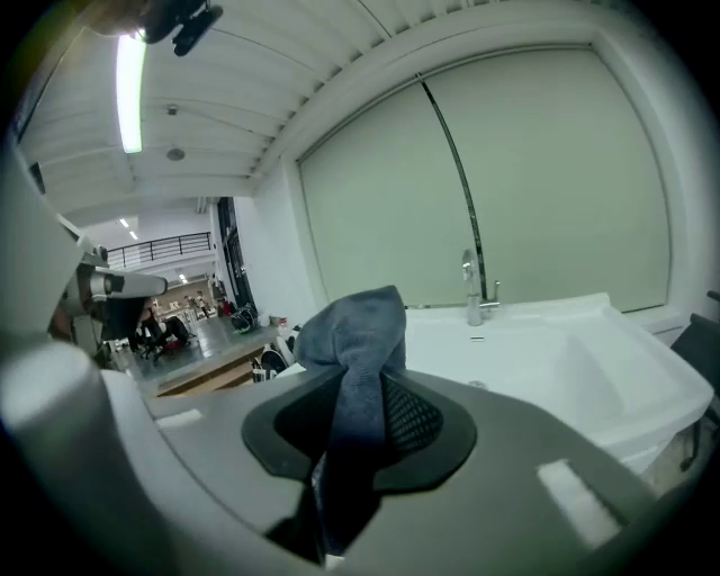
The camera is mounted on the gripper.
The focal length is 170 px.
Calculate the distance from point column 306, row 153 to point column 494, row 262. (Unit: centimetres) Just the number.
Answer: 226.3
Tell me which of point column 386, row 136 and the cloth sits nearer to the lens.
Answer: cloth
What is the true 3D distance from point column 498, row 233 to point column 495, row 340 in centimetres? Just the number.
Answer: 86.5
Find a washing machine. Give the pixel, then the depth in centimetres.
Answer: not found
